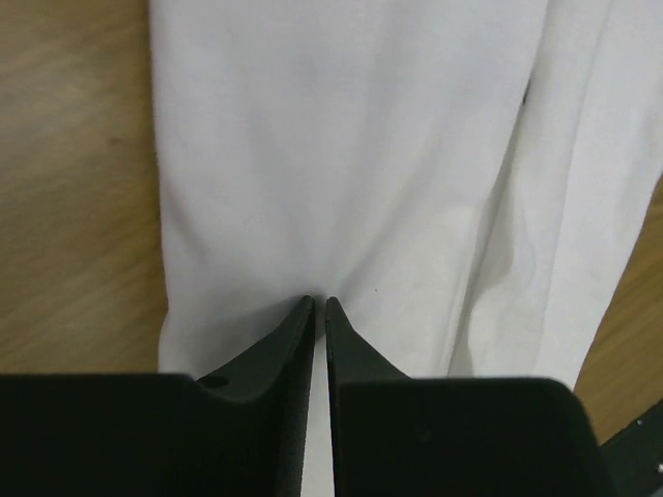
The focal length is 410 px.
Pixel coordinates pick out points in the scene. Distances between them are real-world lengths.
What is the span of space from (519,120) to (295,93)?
3.51 inches

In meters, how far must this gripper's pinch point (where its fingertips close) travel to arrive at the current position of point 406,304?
0.040

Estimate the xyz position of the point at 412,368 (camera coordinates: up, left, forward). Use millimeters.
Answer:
(-51, -35, 182)

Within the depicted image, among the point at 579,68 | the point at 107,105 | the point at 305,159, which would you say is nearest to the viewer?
the point at 107,105

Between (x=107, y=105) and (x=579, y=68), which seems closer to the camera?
(x=107, y=105)

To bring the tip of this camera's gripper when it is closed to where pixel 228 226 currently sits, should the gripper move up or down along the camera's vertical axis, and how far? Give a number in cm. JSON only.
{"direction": "up", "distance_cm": 2.7}

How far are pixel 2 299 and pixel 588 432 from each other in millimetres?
140

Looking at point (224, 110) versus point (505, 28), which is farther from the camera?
point (505, 28)

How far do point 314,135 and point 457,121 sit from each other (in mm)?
53

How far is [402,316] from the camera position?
168 millimetres

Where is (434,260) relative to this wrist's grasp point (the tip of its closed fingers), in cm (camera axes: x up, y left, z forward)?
(1.6, -4.6, 1.3)

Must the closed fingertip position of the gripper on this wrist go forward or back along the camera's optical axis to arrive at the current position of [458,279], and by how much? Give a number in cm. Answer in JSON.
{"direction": "forward", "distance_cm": 2.2}

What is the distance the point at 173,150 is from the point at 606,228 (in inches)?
7.73

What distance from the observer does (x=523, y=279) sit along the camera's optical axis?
17.6 centimetres

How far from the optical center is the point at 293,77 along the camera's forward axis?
117 millimetres

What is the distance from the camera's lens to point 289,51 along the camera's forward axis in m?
0.114

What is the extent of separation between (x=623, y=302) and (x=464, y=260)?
0.432 feet

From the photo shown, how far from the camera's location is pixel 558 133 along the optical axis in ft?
0.517

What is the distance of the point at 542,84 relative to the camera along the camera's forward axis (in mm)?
148

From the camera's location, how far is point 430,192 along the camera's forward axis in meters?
0.149

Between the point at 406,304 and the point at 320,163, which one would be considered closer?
the point at 320,163

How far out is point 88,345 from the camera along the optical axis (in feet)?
0.418

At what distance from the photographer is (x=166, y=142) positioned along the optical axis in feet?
0.364

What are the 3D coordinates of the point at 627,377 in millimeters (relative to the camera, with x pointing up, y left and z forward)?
(-83, -197, 270)

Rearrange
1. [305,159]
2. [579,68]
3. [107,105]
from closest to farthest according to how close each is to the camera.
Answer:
1. [107,105]
2. [305,159]
3. [579,68]

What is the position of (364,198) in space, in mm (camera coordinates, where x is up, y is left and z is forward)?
(19, -10, 141)
